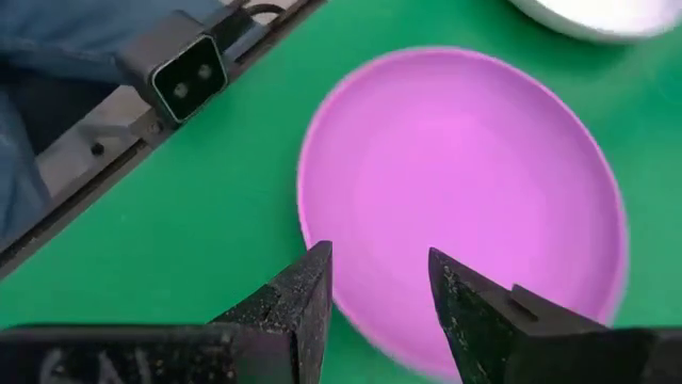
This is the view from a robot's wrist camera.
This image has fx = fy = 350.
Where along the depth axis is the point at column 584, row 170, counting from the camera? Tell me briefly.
Approximately 21.4 centimetres.
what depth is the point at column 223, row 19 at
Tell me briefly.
The camera is 19.9 centimetres from the point at column 223, row 19.
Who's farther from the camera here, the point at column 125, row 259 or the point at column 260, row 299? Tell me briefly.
The point at column 125, row 259 is more distant.
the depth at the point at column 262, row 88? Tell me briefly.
About 22.4 centimetres.
